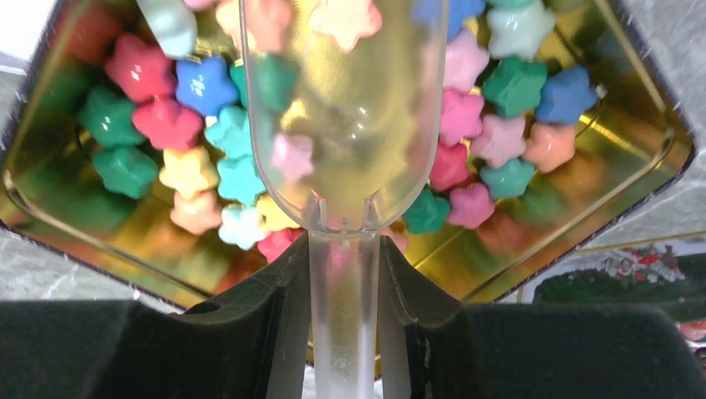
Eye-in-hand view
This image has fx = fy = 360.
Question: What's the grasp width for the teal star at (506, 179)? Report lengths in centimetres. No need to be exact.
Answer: About 2 centimetres.

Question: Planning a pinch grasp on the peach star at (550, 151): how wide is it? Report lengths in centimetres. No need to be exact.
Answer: About 2 centimetres.

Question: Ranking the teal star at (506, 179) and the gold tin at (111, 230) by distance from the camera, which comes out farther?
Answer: The teal star.

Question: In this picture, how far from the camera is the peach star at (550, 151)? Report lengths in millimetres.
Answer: About 157 millimetres.

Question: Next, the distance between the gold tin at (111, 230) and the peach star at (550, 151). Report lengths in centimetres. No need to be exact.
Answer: About 18 centimetres.

